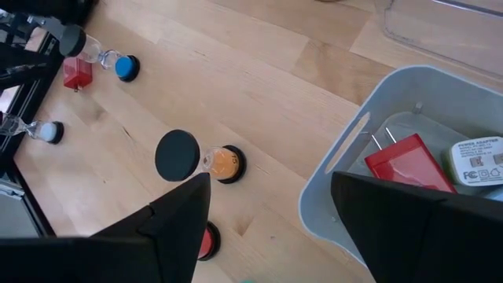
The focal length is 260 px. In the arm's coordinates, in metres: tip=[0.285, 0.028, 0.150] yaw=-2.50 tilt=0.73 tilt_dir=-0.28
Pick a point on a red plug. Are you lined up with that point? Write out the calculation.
Red plug: pixel (405, 160)
Where the gripper would land if it went straight down: (327, 188)
Offset right in the image ~ 0.056 m
Offset up in the image ~ 0.022 m
Image right, in the arm's axes = (cos(yaw), sin(yaw)) = (cos(-2.50), sin(-2.50)) = (-0.801, -0.598)
Image up, in the arm's axes = (-sin(yaw), cos(yaw)) = (0.598, -0.801)
Move = offset right * image right + offset up * image up = 0.056 * (-0.801, -0.598) + 0.022 * (0.598, -0.801) = (-0.032, -0.051) m
Target = tip + move = (0.285, 0.028) + (-0.032, -0.051) = (0.253, -0.023) m
Distance to move = sqrt((-0.032)**2 + (-0.051)**2) = 0.060 m
Lined up (within 0.02 m)? 0.060 >= 0.02, so no
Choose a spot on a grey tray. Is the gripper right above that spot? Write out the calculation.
Grey tray: pixel (345, 157)
Where the gripper would land if it went straight down: (327, 188)
Offset right in the image ~ 0.012 m
Offset up in the image ~ 0.026 m
Image right, in the arm's axes = (cos(yaw), sin(yaw)) = (cos(-2.50), sin(-2.50)) = (-0.801, -0.598)
Image up, in the arm's axes = (-sin(yaw), cos(yaw)) = (0.598, -0.801)
Move = offset right * image right + offset up * image up = 0.012 * (-0.801, -0.598) + 0.026 * (0.598, -0.801) = (0.006, -0.028) m
Target = tip + move = (0.285, 0.028) + (0.006, -0.028) = (0.291, 0.000) m
Distance to move = sqrt(0.006**2 + (-0.028)**2) = 0.029 m
Lined up (within 0.02 m)? 0.029 >= 0.02, so no
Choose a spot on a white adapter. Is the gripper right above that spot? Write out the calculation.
White adapter: pixel (479, 160)
Where the gripper would land if it went straight down: (327, 188)
Offset right in the image ~ 0.100 m
Offset up in the image ~ 0.018 m
Image right, in the arm's axes = (cos(yaw), sin(yaw)) = (cos(-2.50), sin(-2.50)) = (-0.801, -0.598)
Image up, in the arm's axes = (-sin(yaw), cos(yaw)) = (0.598, -0.801)
Move = offset right * image right + offset up * image up = 0.100 * (-0.801, -0.598) + 0.018 * (0.598, -0.801) = (-0.069, -0.074) m
Target = tip + move = (0.285, 0.028) + (-0.069, -0.074) = (0.216, -0.046) m
Distance to move = sqrt((-0.069)**2 + (-0.074)**2) = 0.101 m
Lined up (within 0.02 m)? 0.101 >= 0.02, so no
